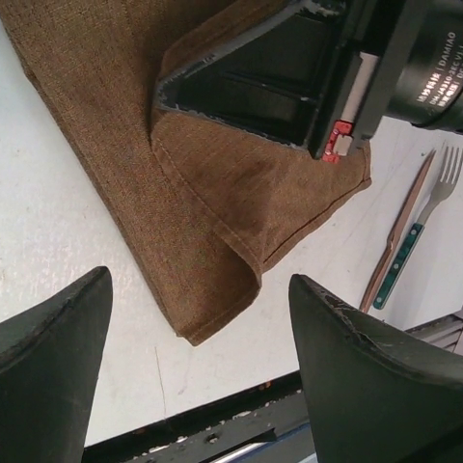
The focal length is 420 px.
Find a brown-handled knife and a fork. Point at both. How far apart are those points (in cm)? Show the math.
Brown-handled knife: at (395, 233), depth ≈ 48.2 cm
Fork: at (452, 154), depth ≈ 49.8 cm
Offset across the image ≈ 12.3 cm
Depth offset = 49.8 − 48.2 = 1.6 cm
Distance = √(offset across the image² + depth offset²) = √(12.3² + 1.6²) = 12.4 cm
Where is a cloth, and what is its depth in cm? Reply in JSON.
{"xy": [217, 197], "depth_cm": 28.3}
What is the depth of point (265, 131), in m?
0.206
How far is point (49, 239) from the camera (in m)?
0.226
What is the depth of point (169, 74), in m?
0.205
